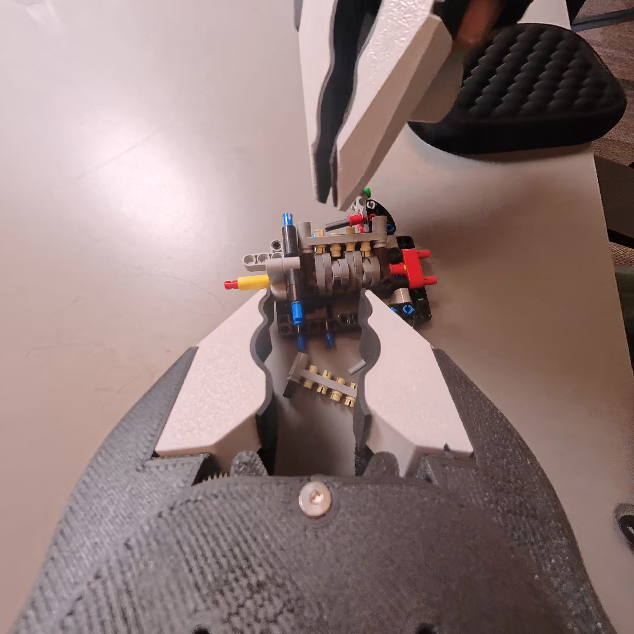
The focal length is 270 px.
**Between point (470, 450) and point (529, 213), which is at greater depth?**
Point (529, 213)

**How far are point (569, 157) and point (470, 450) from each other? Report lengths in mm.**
276 millimeters

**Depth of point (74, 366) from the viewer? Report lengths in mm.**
142 millimeters

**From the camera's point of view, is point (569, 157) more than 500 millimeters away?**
No

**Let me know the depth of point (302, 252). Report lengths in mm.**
139 millimeters

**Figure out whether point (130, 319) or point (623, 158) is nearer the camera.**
Point (130, 319)

